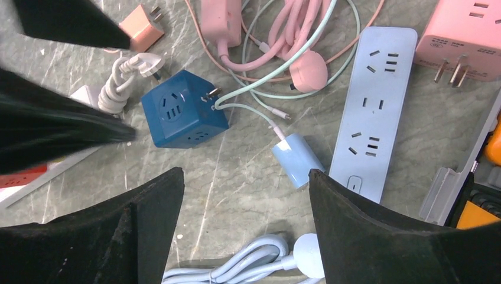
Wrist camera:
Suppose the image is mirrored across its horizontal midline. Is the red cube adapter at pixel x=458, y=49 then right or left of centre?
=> right
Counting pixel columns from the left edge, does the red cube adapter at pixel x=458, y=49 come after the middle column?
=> yes
